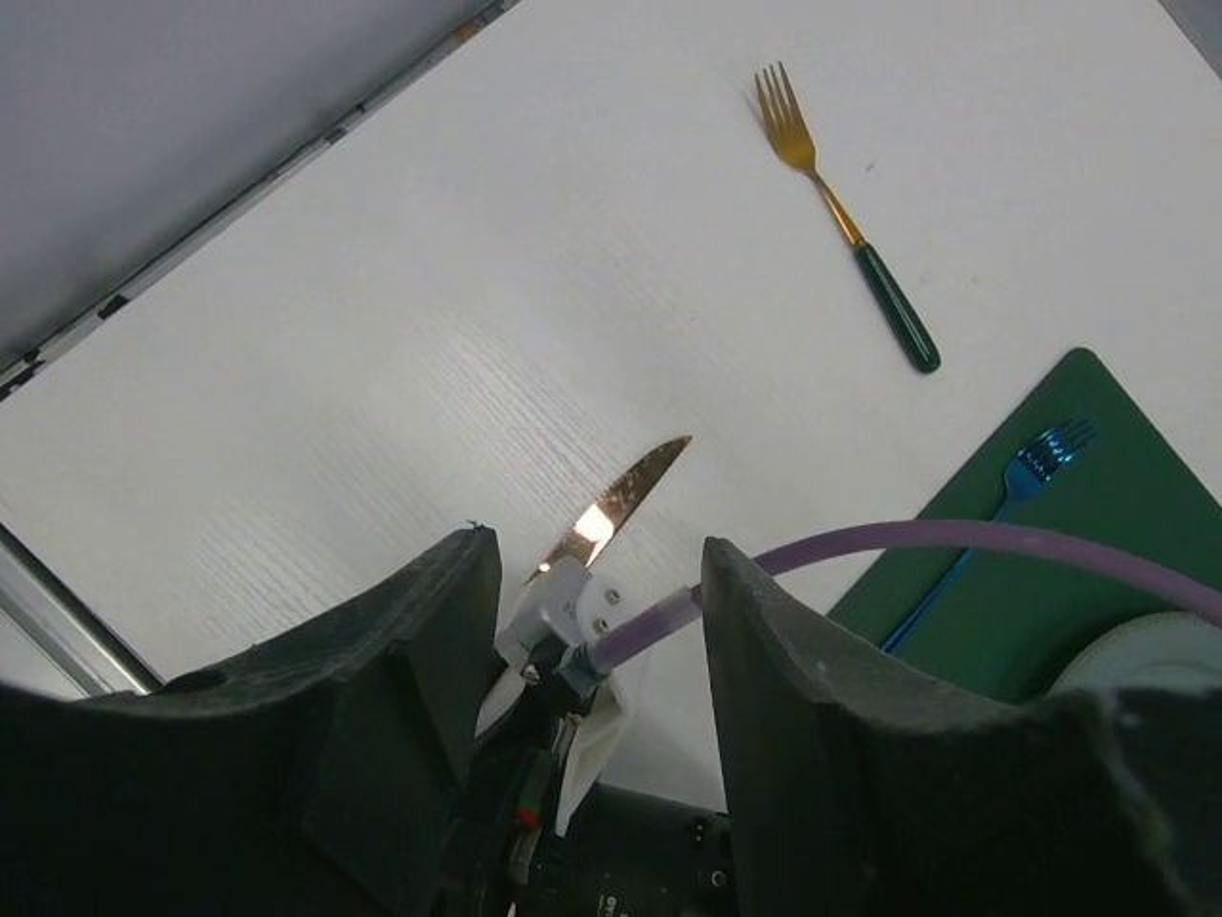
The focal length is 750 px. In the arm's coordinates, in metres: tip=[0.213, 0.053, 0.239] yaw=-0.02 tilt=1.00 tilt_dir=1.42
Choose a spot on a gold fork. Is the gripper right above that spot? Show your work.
Gold fork: at (791, 138)
Going straight down, the gripper lands at: (524, 541)
Gap right in the image ≈ 0.144 m
Gap up in the image ≈ 0.225 m
Image right, in the arm's axes = (cos(yaw), sin(yaw)) = (cos(-0.02), sin(-0.02)) = (1.000, -0.020)
Image up, in the arm's axes = (-sin(yaw), cos(yaw)) = (0.020, 1.000)
Move = gap right × image right + gap up × image up = 0.144 × (1.000, -0.020) + 0.225 × (0.020, 1.000) = (0.148, 0.222) m
Target = tip + move = (0.213, 0.053) + (0.148, 0.222) = (0.361, 0.275) m
Distance to move = √(0.148² + 0.222²) = 0.267 m
Lined up (within 0.02 m)? 0.267 ≥ 0.02, so no
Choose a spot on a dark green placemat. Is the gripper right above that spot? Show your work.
Dark green placemat: at (1012, 621)
Going straight down, the gripper lands at: (524, 541)
Gap right in the image ≈ 0.278 m
Gap up in the image ≈ -0.045 m
Image right, in the arm's axes = (cos(yaw), sin(yaw)) = (cos(-0.02), sin(-0.02)) = (1.000, -0.020)
Image up, in the arm's axes = (-sin(yaw), cos(yaw)) = (0.020, 1.000)
Move = gap right × image right + gap up × image up = 0.278 × (1.000, -0.020) + (-0.045) × (0.020, 1.000) = (0.277, -0.051) m
Target = tip + move = (0.213, 0.053) + (0.277, -0.051) = (0.490, 0.002) m
Distance to move = √(0.277² + (-0.051)²) = 0.282 m
Lined up (within 0.02 m)? 0.282 ≥ 0.02, so no
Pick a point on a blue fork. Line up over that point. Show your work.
Blue fork: at (1037, 463)
Going straight down, the gripper lands at: (524, 541)
Gap right in the image ≈ 0.293 m
Gap up in the image ≈ 0.046 m
Image right, in the arm's axes = (cos(yaw), sin(yaw)) = (cos(-0.02), sin(-0.02)) = (1.000, -0.020)
Image up, in the arm's axes = (-sin(yaw), cos(yaw)) = (0.020, 1.000)
Move = gap right × image right + gap up × image up = 0.293 × (1.000, -0.020) + 0.046 × (0.020, 1.000) = (0.294, 0.040) m
Target = tip + move = (0.213, 0.053) + (0.294, 0.040) = (0.507, 0.093) m
Distance to move = √(0.294² + 0.040²) = 0.297 m
Lined up before the move (within 0.02 m)? 0.297 ≥ 0.02, so no
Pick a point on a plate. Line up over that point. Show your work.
Plate: at (1156, 650)
Going straight down, the gripper lands at: (524, 541)
Gap right in the image ≈ 0.357 m
Gap up in the image ≈ -0.061 m
Image right, in the arm's axes = (cos(yaw), sin(yaw)) = (cos(-0.02), sin(-0.02)) = (1.000, -0.020)
Image up, in the arm's axes = (-sin(yaw), cos(yaw)) = (0.020, 1.000)
Move = gap right × image right + gap up × image up = 0.357 × (1.000, -0.020) + (-0.061) × (0.020, 1.000) = (0.356, -0.068) m
Target = tip + move = (0.213, 0.053) + (0.356, -0.068) = (0.569, -0.015) m
Distance to move = √(0.356² + (-0.068)²) = 0.362 m
Lined up before the move (within 0.02 m)? 0.362 ≥ 0.02, so no
